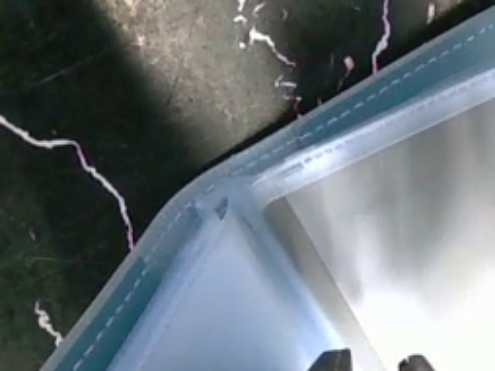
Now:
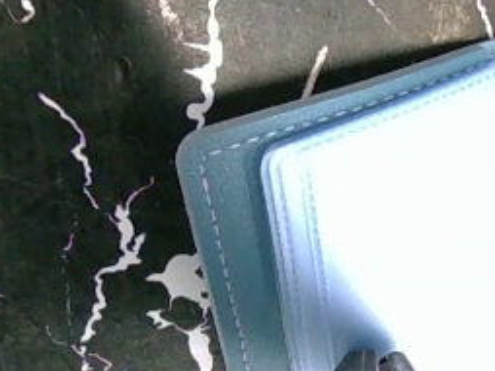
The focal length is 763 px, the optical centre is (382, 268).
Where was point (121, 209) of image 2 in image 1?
out of view
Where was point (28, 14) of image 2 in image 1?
out of view
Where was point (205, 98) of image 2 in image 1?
out of view
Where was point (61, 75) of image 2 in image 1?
out of view
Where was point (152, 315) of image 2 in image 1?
out of view
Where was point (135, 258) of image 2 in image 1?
out of view
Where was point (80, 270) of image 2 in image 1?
out of view
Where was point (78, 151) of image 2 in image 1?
out of view
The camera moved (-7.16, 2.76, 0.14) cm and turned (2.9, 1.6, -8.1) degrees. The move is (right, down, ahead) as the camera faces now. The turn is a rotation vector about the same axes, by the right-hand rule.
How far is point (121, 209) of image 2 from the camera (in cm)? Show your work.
Same point in image 1: out of view, so can't triangulate
Depth ≈ 12.3 cm
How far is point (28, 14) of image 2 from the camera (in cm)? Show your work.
Same point in image 1: out of view, so can't triangulate
Depth ≈ 10.5 cm
